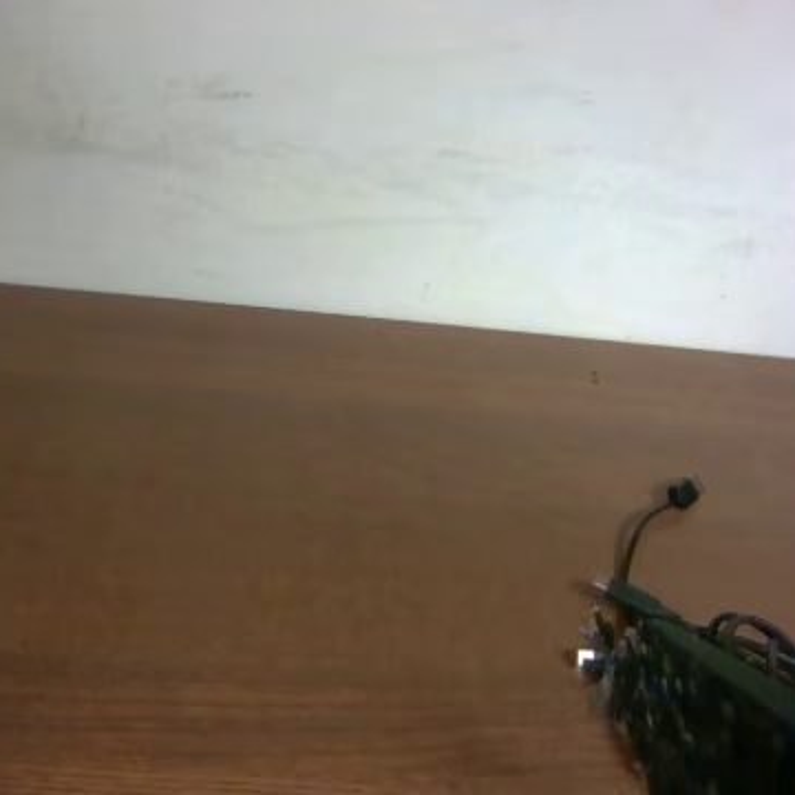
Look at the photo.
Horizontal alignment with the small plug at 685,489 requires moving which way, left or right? Right
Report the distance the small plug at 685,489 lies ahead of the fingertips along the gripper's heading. Approximately 29.8 cm
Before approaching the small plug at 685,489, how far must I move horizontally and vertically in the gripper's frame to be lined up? Right 23.8 cm and down 17.0 cm
